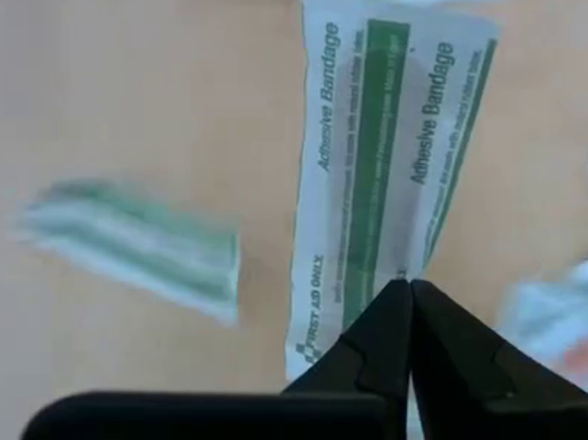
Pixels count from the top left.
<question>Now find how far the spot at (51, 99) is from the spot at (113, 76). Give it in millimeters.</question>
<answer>23</answer>
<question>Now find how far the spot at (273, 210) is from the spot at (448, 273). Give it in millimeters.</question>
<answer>68</answer>
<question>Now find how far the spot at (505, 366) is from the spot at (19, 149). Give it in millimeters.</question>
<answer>180</answer>
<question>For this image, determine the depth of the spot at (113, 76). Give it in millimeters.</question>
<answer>185</answer>
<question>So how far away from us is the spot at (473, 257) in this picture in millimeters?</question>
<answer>168</answer>
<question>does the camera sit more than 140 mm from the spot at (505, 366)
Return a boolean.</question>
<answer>false</answer>
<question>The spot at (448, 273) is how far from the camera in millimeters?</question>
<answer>167</answer>
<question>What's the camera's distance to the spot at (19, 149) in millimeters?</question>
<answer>183</answer>
